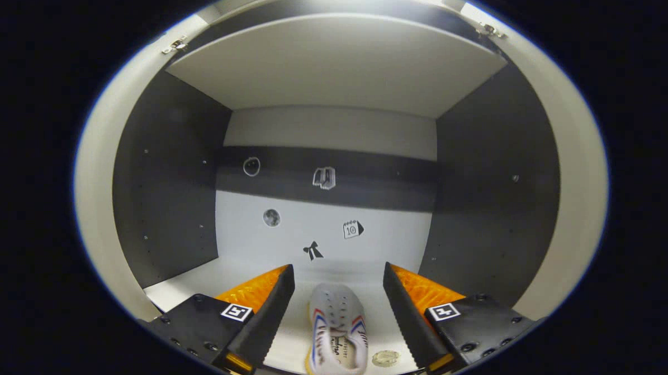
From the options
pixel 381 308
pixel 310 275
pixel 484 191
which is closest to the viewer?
pixel 484 191

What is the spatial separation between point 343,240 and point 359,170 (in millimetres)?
159

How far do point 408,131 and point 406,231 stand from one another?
0.765 feet

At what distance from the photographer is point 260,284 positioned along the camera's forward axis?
0.334ft

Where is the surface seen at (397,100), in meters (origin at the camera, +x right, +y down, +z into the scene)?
(0.115, -0.185, 0.280)

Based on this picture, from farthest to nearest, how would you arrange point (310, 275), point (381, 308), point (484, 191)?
point (310, 275) → point (381, 308) → point (484, 191)

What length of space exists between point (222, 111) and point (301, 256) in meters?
0.42

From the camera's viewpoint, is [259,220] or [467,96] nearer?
[467,96]

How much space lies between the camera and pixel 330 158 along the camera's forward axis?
1.134ft

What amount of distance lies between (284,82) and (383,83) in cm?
16.9

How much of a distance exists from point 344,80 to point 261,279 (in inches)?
12.35

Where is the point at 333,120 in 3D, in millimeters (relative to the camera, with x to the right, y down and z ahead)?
(-2, -159, 348)

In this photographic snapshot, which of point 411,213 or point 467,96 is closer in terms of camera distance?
point 467,96

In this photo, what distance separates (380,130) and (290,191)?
0.756ft

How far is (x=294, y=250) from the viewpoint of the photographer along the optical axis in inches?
13.66

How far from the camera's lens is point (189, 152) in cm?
26.0

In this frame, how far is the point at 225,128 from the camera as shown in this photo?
0.36 m

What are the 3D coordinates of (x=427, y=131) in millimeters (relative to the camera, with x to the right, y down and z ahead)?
(197, -138, 326)

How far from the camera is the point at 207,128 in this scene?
293mm

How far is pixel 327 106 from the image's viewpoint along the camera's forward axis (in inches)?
13.76

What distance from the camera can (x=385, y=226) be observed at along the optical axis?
0.33 metres

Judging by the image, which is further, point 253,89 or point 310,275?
point 310,275

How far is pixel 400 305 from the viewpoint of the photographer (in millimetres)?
85
